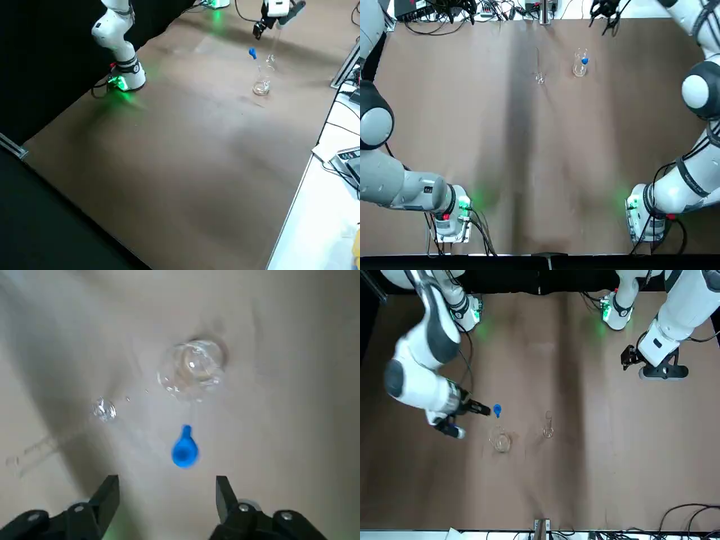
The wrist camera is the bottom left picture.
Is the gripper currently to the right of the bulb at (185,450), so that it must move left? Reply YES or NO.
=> NO
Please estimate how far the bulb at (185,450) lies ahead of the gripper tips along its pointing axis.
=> roughly 3.5 inches
